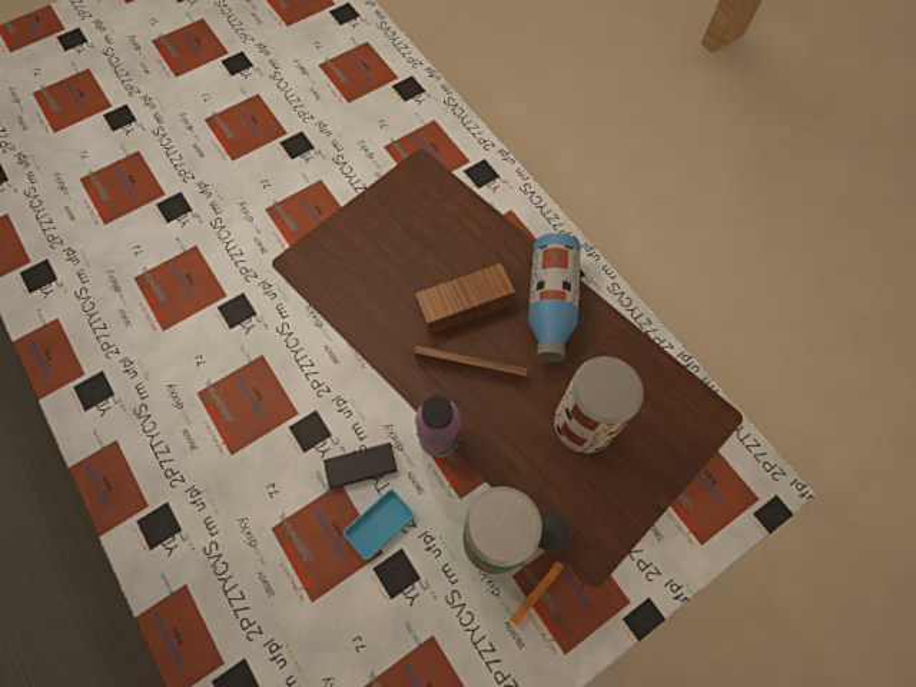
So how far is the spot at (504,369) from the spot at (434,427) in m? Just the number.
0.136
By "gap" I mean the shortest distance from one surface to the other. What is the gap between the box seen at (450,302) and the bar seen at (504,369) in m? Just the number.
0.024
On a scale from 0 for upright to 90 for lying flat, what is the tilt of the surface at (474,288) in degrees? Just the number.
90
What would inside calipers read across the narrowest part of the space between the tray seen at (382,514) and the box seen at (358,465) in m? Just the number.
0.018
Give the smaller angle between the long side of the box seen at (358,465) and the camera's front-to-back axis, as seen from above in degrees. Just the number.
74
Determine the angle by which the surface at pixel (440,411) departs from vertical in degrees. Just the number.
90
